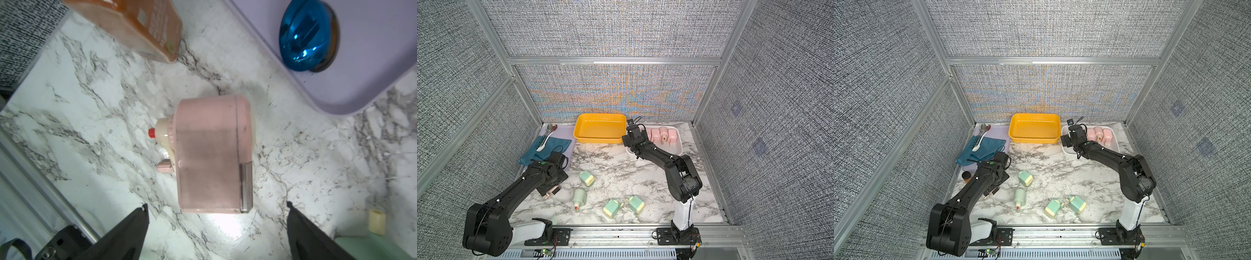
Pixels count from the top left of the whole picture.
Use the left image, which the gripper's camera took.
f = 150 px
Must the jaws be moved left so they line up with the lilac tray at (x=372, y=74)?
no
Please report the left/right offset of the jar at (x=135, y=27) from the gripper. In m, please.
left 0.052 metres
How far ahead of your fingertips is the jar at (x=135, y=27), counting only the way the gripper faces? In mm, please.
55 millimetres
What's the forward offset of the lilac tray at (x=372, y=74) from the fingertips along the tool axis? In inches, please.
3.3 inches
